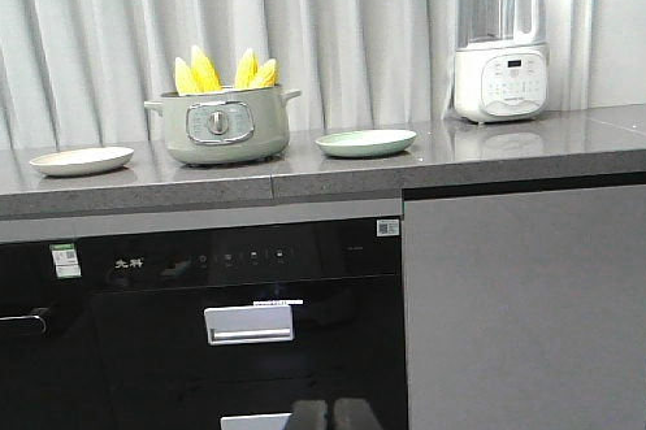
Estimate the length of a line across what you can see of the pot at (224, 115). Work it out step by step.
Physical size ≈ 12.5 cm
Opposite edges: (222, 90), (228, 161)
Size in the image = √((228 - 222)² + (161 - 90)²) = 71 px
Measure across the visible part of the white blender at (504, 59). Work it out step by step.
Physical size ≈ 20.5 cm
Opposite edges: (455, 59), (547, 59)
Size in the image = 547 - 455 = 92 px
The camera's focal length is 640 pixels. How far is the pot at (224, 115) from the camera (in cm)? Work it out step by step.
Distance = focal length · physical size / size in the image = 640 · 12.5 / 71 = 112.7 cm
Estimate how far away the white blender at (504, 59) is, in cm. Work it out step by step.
Distance = focal length · physical size / size in the image = 640 · 20.5 / 92 = 142.6 cm
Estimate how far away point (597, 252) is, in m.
1.146
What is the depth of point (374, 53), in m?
1.639
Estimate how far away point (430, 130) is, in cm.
148.7
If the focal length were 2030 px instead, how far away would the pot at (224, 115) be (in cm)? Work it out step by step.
Distance = focal length · physical size / size in the image = 2030 · 12.5 / 71 = 357.4 cm
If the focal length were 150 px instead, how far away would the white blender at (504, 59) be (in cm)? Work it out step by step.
Distance = focal length · physical size / size in the image = 150 · 20.5 / 92 = 33.4 cm
